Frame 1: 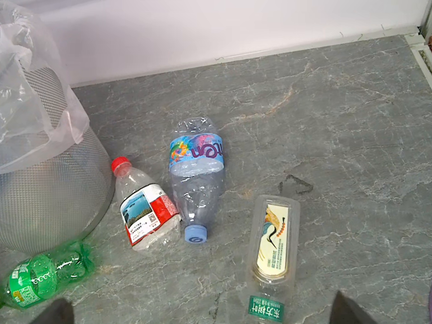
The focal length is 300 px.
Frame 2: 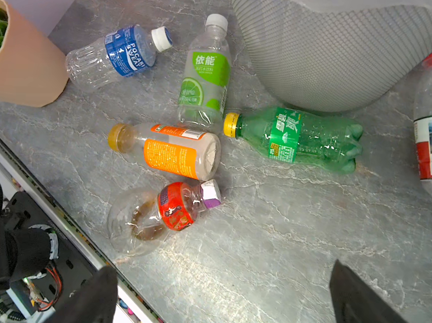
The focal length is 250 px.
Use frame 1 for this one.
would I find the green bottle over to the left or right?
left
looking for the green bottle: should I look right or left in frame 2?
right
